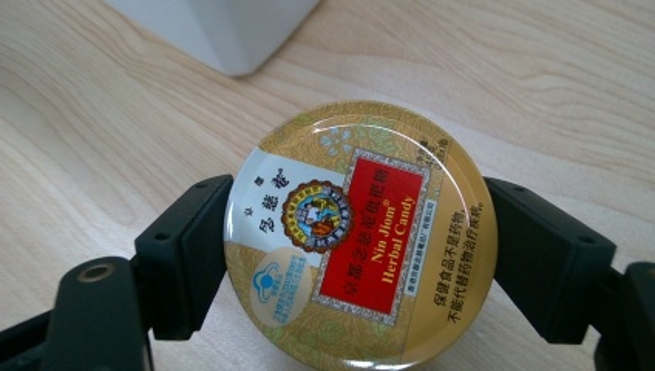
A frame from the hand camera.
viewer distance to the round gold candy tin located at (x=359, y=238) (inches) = 3.2
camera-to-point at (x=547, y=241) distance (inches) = 2.8
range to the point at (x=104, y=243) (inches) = 5.3
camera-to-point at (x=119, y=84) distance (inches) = 6.0
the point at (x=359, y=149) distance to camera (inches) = 3.3
